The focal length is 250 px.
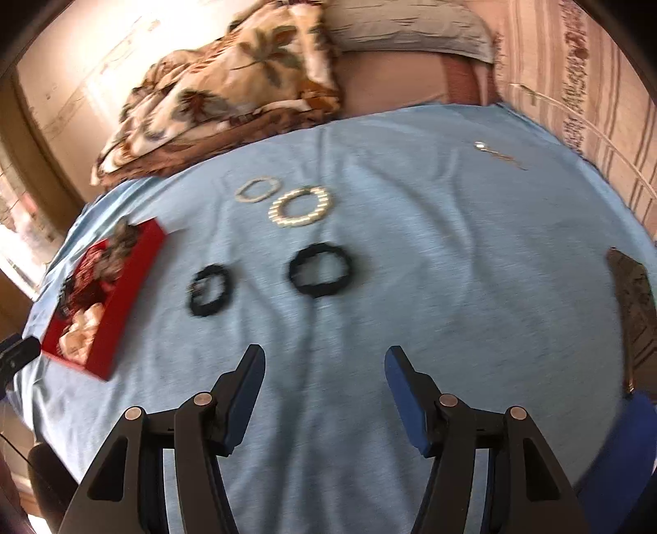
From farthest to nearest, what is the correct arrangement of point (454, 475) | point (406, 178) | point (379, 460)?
point (406, 178) > point (379, 460) > point (454, 475)

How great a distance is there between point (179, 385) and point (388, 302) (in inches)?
7.11

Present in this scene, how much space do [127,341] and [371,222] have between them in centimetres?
29.5

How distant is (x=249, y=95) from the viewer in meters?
0.39

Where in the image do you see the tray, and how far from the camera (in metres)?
[110,328], 0.207 metres

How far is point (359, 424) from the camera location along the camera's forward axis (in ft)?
0.44

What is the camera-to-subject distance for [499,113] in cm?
35.3

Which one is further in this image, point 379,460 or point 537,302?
point 537,302

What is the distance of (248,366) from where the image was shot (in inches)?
3.65

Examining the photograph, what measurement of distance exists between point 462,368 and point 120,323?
0.34 meters

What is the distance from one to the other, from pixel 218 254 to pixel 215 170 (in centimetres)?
26.0

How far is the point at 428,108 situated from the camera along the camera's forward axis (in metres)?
0.40

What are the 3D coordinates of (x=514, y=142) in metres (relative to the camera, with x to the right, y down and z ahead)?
(0.315, -0.234, 0.278)

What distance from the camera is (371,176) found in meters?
0.28

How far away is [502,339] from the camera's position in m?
0.14

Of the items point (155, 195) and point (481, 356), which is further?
point (155, 195)

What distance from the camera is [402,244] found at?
210 millimetres

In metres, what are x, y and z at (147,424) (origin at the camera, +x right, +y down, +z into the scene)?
(-0.057, 0.045, 0.057)
